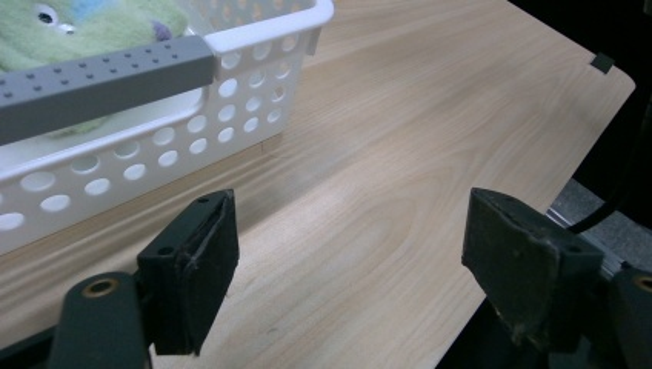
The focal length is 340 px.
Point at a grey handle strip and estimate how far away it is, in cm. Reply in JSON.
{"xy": [57, 96], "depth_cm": 8.6}
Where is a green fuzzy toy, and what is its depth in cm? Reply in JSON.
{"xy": [56, 31], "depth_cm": 15.0}
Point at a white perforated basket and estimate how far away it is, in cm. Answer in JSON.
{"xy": [71, 176], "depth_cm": 12.4}
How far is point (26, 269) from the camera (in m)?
0.13
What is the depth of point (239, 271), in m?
0.15
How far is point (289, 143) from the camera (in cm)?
20.5
